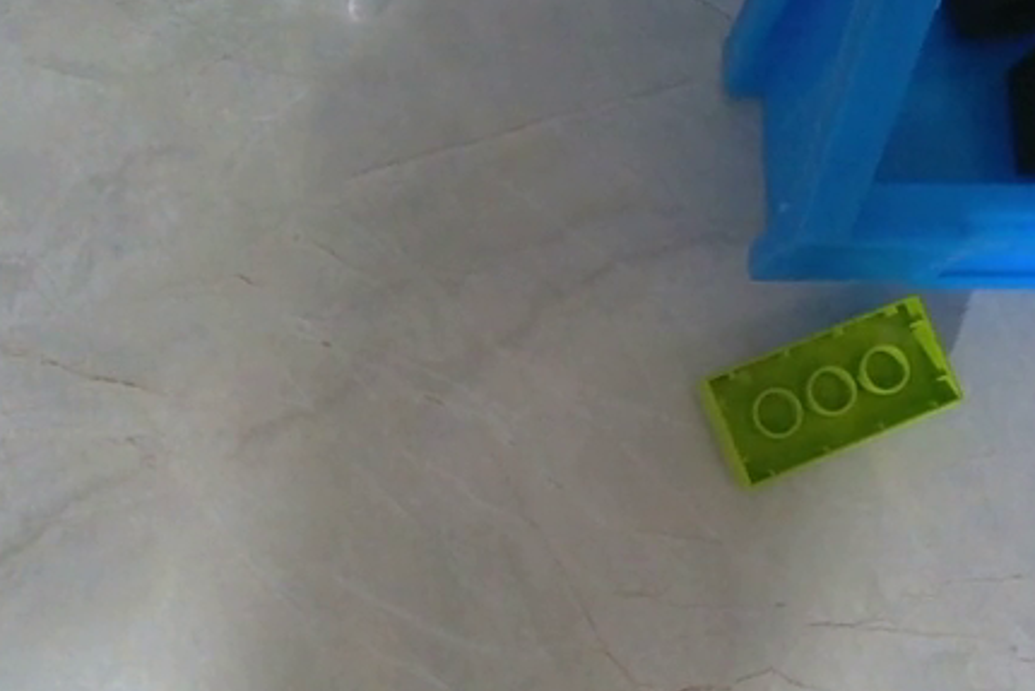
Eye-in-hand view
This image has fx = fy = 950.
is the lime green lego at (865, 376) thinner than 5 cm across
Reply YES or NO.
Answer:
YES
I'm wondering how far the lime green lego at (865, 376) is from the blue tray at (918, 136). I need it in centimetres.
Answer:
7.5 cm
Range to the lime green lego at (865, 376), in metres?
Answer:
0.250 m
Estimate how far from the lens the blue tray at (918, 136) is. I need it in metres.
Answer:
0.266 m
